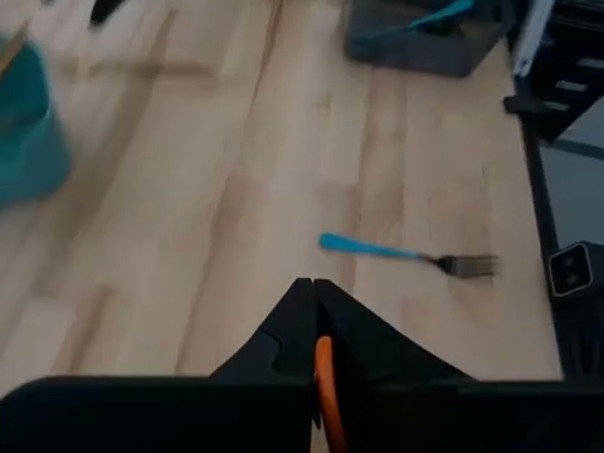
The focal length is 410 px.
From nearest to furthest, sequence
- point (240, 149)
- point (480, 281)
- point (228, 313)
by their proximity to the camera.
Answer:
point (228, 313) → point (480, 281) → point (240, 149)

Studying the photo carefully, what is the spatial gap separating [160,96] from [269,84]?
0.13 meters

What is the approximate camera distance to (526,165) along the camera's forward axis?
500 mm

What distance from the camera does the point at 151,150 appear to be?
0.42 meters

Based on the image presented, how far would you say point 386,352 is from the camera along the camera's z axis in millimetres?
67

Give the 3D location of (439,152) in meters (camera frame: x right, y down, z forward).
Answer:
(0.160, -0.086, 0.486)

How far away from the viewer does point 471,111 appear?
530 millimetres

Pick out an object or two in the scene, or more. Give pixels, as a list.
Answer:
- orange-handled utensil (324,376)

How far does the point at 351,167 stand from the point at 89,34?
358mm

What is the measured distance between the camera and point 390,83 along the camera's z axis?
0.53 m

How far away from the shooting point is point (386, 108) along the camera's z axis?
1.664 ft

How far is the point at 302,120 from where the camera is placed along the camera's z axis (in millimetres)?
474

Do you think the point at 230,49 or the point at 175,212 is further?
the point at 230,49

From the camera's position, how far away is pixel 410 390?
49 mm

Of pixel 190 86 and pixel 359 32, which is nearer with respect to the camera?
pixel 190 86

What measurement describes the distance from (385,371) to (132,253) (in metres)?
0.34

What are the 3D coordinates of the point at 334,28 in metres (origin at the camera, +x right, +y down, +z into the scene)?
(0.044, -0.274, 0.567)

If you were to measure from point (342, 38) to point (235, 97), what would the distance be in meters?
0.19
